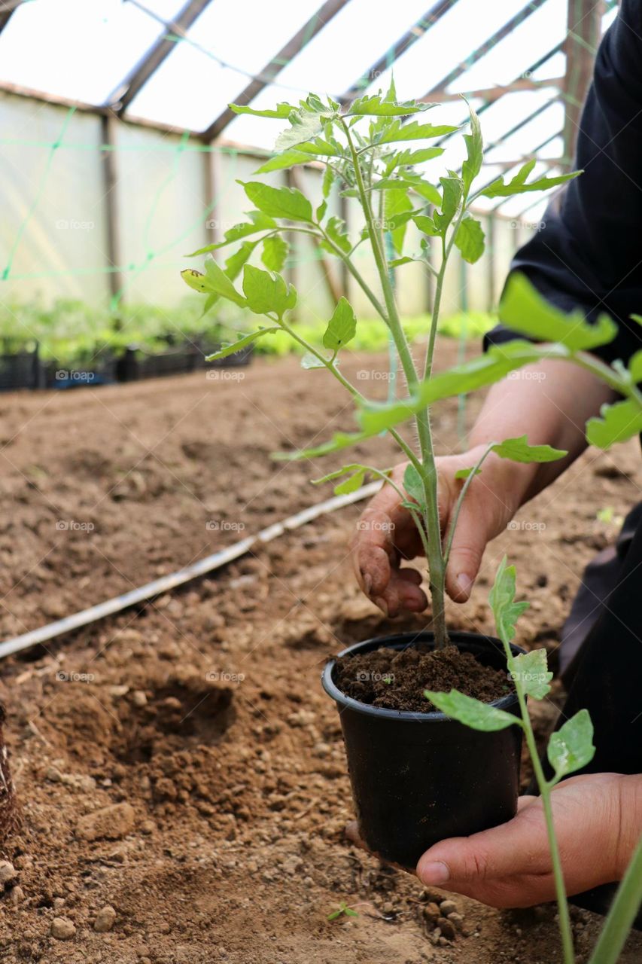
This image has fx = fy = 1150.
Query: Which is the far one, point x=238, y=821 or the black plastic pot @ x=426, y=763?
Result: Point x=238, y=821, by depth.
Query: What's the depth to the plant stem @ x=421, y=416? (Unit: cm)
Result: Estimated at 61.1 centimeters.
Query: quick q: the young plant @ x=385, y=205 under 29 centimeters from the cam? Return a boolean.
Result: False
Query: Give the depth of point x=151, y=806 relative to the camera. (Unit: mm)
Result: Looks like 796 millimeters.
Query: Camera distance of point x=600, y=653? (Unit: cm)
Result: 73.1 centimeters from the camera.
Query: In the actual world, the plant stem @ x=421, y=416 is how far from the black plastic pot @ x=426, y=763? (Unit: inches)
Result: I get 7.3 inches.
